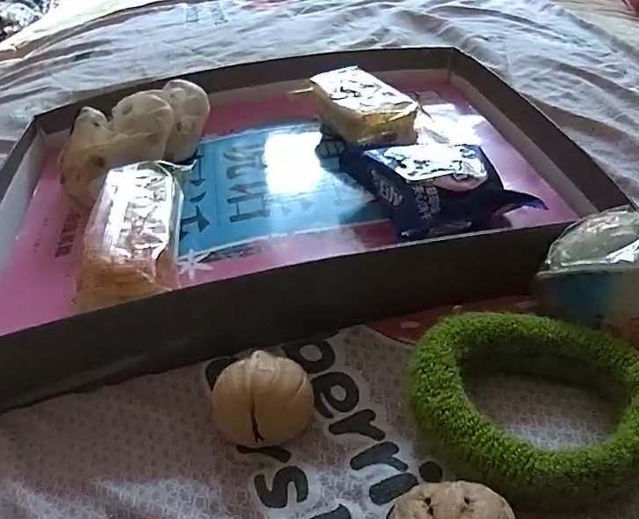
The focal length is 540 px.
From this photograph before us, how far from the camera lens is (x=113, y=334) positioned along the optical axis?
0.184 metres

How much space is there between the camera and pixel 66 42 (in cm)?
62.1

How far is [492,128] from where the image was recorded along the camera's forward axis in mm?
325

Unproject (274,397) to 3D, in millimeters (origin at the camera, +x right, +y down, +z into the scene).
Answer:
(-14, 40, 158)

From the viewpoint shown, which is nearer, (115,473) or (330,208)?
(115,473)

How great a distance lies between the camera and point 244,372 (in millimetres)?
162

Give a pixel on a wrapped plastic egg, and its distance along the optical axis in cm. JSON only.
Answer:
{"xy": [633, 285], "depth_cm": 16.0}

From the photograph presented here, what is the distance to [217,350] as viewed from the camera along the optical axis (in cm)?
20.0

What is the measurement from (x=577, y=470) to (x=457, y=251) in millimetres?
95

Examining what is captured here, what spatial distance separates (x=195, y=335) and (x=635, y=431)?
0.489ft

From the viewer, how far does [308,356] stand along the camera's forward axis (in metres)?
0.197

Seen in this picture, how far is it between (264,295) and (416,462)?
78mm

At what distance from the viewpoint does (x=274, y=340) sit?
20.4 centimetres

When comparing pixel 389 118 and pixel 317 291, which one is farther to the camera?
pixel 389 118

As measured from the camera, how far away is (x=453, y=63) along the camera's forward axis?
14.96 inches

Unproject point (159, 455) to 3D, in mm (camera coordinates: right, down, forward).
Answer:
(-54, 61, 165)

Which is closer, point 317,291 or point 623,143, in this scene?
point 317,291

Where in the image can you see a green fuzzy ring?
(537,410)

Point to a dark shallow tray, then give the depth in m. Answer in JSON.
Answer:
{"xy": [238, 333], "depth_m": 0.198}

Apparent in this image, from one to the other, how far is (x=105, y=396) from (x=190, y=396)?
0.034 m
